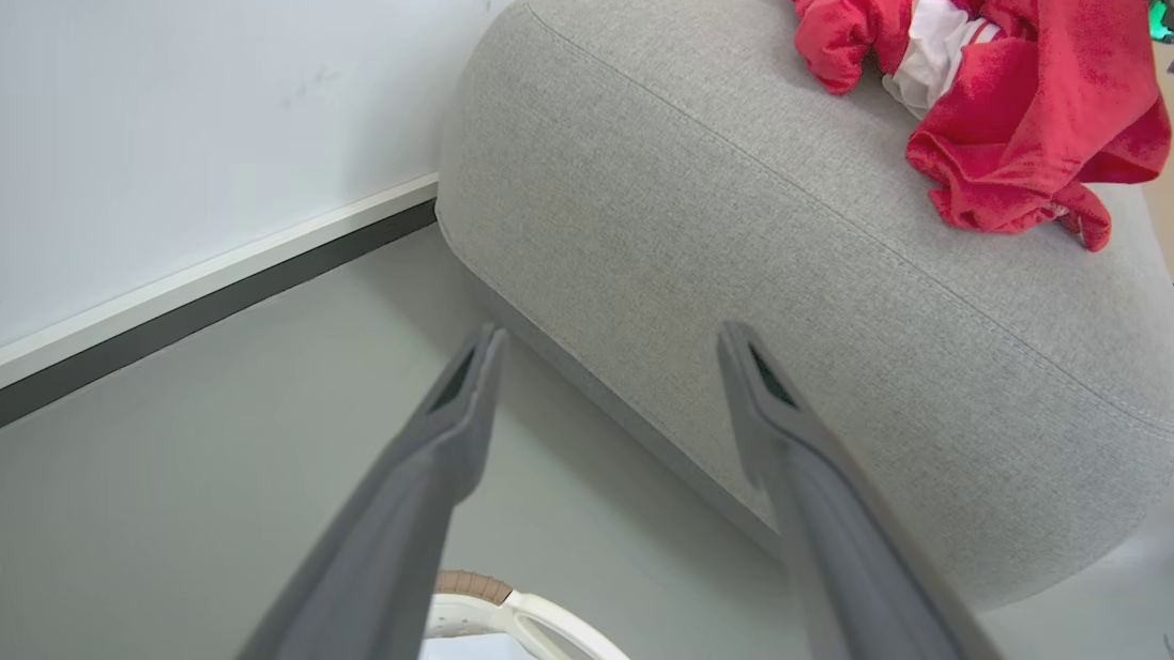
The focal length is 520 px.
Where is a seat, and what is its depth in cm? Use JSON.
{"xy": [770, 243], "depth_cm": 30.8}
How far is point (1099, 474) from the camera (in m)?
0.267
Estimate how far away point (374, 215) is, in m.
0.562
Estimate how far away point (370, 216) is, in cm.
55.9
